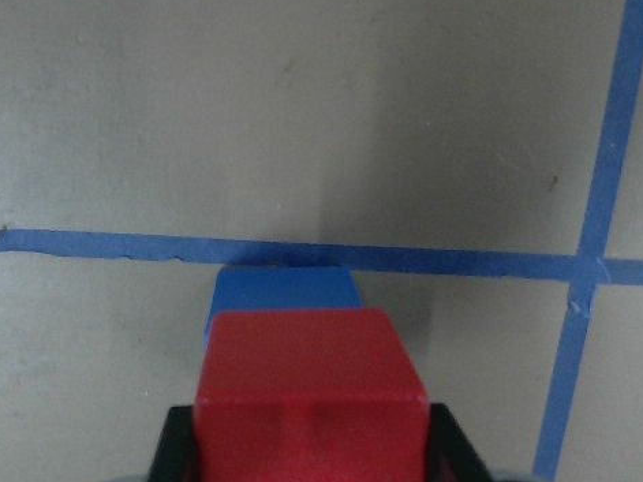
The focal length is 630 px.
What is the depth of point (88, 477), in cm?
26.0
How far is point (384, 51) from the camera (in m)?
0.210
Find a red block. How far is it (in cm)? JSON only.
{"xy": [313, 418], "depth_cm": 13.7}
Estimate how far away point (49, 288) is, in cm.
23.6
